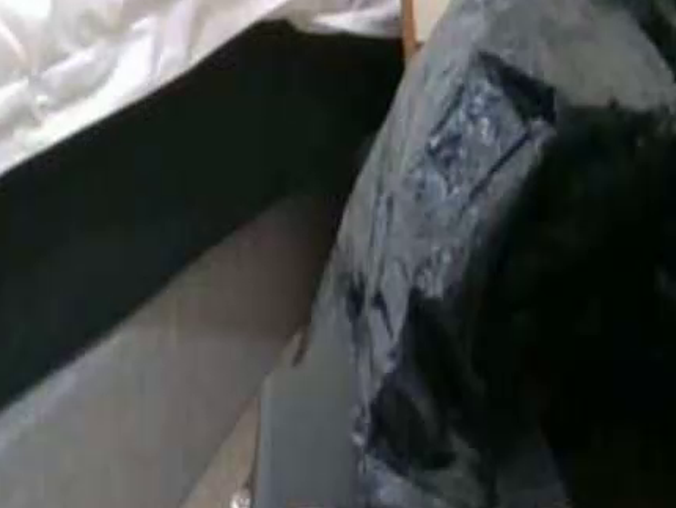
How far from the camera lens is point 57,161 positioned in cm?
53.7

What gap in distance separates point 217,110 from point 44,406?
0.24 m

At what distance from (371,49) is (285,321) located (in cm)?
25.2

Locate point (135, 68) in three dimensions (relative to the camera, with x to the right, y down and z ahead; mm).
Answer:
(-143, -96, 546)

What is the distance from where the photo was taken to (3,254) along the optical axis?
50.8 centimetres

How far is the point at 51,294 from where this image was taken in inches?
21.56

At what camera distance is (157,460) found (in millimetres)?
682

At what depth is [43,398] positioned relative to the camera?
550 millimetres

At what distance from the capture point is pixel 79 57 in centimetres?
50.8

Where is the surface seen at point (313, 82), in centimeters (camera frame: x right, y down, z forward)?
(-2.6, -12.7, 79.0)

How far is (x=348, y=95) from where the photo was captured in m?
0.85

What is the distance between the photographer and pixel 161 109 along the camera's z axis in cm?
61.3

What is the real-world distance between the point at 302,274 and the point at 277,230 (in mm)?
69

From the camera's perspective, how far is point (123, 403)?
635 mm

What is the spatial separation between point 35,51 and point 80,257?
13.1 cm

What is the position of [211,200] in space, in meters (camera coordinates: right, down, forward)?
(-0.114, -0.034, 0.688)
